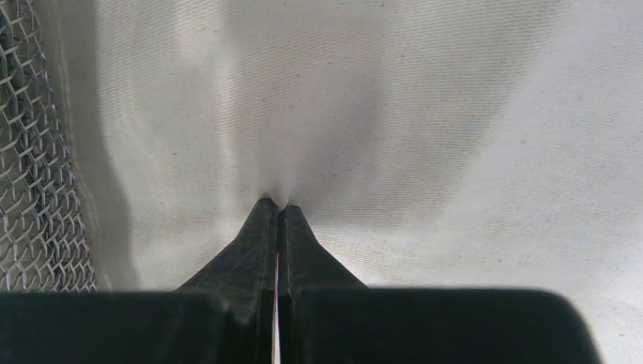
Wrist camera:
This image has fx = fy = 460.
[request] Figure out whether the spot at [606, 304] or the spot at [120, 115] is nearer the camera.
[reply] the spot at [120, 115]
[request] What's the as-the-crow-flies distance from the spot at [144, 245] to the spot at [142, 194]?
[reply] 0.023 m
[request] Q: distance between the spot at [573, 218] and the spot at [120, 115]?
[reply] 0.135 m
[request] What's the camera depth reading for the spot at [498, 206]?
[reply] 0.139 m
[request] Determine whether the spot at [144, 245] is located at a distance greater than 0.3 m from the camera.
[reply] no
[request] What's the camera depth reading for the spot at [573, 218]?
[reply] 0.140 m
